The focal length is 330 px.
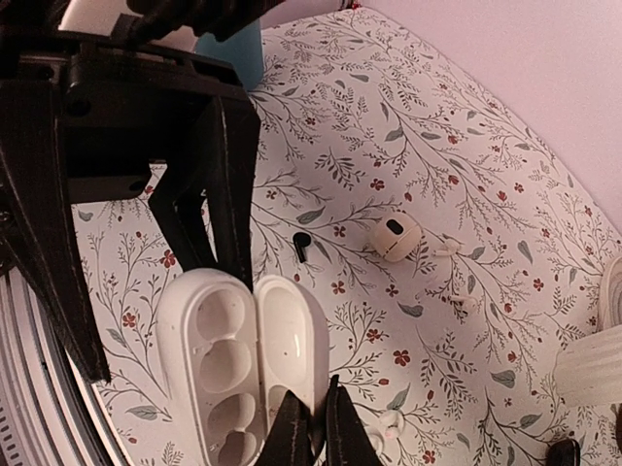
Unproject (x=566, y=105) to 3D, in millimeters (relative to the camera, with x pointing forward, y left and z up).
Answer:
(385, -394, 195)

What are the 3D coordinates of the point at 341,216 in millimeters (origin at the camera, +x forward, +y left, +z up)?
(361, -32, 16)

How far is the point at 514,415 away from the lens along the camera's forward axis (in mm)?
264

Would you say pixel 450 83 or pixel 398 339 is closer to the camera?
pixel 398 339

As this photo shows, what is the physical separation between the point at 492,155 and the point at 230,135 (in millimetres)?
432

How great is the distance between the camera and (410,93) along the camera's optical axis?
18.51 inches

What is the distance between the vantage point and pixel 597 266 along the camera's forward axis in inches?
13.72

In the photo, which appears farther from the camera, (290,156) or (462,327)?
(290,156)

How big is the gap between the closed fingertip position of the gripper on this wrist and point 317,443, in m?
0.015

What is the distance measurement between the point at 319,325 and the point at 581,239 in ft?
1.576

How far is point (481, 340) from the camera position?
30.2cm

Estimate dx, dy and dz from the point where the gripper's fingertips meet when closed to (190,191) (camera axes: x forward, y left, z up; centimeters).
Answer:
(3.4, 5.1, 6.8)

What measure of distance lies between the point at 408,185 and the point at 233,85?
0.995ft

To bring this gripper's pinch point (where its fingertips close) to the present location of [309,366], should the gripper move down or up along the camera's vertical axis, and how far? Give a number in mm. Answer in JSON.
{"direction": "up", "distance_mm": 18}

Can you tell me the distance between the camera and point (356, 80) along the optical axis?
476 millimetres

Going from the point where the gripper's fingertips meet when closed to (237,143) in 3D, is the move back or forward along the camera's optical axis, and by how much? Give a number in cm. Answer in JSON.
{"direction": "forward", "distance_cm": 1.8}

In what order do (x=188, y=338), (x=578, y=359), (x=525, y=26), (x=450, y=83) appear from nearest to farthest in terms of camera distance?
(x=188, y=338)
(x=578, y=359)
(x=525, y=26)
(x=450, y=83)

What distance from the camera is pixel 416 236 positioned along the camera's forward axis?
1.090 ft

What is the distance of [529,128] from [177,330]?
1.949 ft

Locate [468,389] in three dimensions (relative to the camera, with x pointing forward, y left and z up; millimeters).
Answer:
(278, -155, -158)

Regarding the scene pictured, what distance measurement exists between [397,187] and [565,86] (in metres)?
0.330

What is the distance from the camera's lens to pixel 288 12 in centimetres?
58.4

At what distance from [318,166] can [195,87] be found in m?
0.293

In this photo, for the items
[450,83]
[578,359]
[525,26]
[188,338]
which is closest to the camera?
[188,338]

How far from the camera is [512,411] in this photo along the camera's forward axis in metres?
0.266

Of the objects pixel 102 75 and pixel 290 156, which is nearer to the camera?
pixel 102 75

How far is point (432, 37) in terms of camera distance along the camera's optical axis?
540mm
